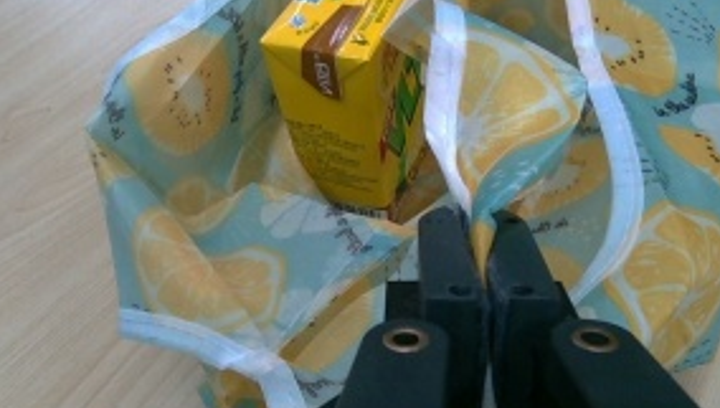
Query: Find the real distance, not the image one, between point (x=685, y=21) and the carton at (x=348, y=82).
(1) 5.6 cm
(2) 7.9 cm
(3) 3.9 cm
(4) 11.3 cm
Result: 4
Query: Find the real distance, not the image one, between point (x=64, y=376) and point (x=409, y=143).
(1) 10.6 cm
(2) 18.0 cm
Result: 2
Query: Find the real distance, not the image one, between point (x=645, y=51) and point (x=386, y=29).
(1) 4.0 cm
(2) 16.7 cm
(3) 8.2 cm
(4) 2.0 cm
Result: 3
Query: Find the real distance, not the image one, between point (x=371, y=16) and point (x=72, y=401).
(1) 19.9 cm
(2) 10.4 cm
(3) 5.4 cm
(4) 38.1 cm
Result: 1
